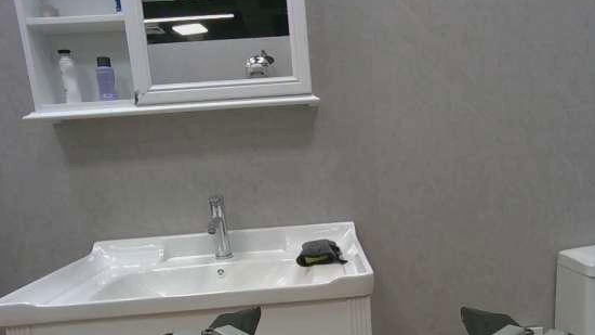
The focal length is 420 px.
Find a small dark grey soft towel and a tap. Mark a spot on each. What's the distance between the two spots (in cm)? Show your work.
Small dark grey soft towel: pixel (318, 252), depth ≈ 113.2 cm
Tap: pixel (217, 228), depth ≈ 123.7 cm
Offset across the image ≈ 30.6 cm
Depth offset = 123.7 - 113.2 = 10.5 cm
Distance = √(offset across the image² + depth offset²) = √(30.6² + 10.5²) = 32.4 cm
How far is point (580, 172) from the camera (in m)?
1.364
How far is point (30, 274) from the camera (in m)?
1.296
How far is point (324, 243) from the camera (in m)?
1.183
